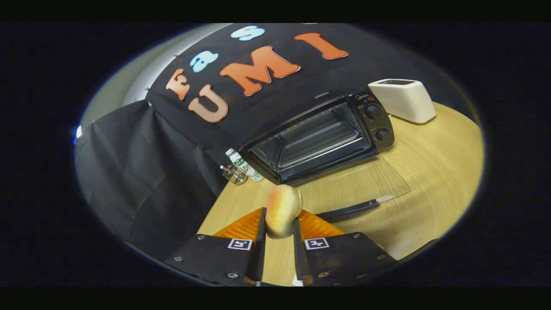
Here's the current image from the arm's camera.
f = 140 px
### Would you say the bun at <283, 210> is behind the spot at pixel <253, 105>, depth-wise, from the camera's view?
no

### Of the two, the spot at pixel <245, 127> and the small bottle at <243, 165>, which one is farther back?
Of the spot at pixel <245, 127> and the small bottle at <243, 165>, the more remote from the camera is the spot at pixel <245, 127>.

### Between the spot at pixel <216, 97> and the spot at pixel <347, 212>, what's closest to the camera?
Comparing the spot at pixel <216, 97> and the spot at pixel <347, 212>, the smaller distance from the camera belongs to the spot at pixel <347, 212>.

